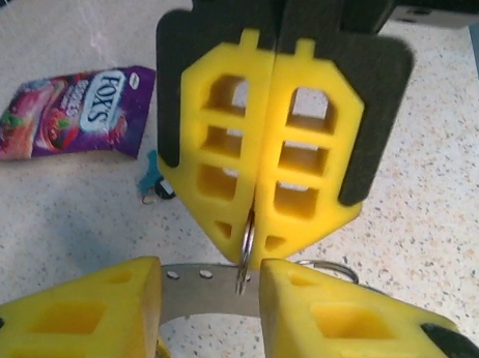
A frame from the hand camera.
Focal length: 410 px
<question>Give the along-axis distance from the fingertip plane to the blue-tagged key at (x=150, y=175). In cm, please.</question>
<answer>22.9 cm</answer>
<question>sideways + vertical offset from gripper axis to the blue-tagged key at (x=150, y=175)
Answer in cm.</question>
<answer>left by 5.2 cm; down by 12.1 cm</answer>
